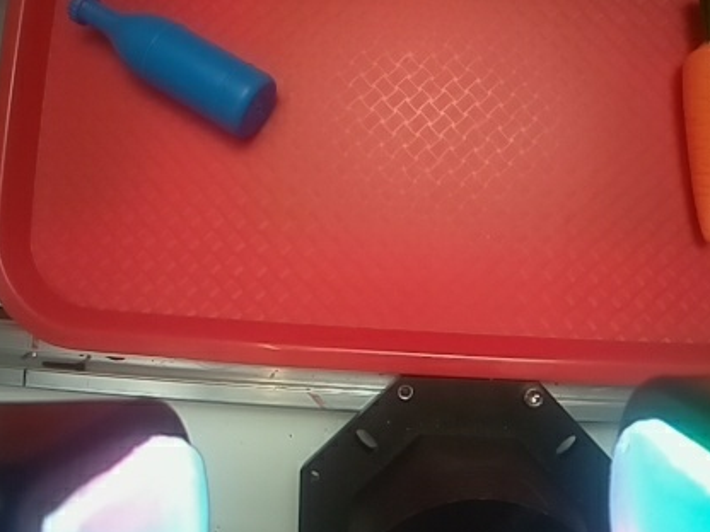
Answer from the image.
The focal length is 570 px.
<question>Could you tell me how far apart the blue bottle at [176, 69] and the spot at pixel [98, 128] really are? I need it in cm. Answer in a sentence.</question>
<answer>Taking depth into account, the blue bottle at [176, 69] and the spot at pixel [98, 128] are 6.0 centimetres apart.</answer>
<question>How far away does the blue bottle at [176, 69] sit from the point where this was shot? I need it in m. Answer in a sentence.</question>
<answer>Looking through the camera, the blue bottle at [176, 69] is about 0.274 metres away.</answer>
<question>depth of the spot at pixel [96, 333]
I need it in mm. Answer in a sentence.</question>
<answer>The spot at pixel [96, 333] is at a depth of 286 millimetres.</answer>
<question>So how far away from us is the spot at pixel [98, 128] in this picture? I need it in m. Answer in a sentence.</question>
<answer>From the lens, the spot at pixel [98, 128] is about 0.300 metres away.</answer>
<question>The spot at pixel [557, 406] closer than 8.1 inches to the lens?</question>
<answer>No.</answer>
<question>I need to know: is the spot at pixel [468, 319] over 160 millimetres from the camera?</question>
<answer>Yes.</answer>
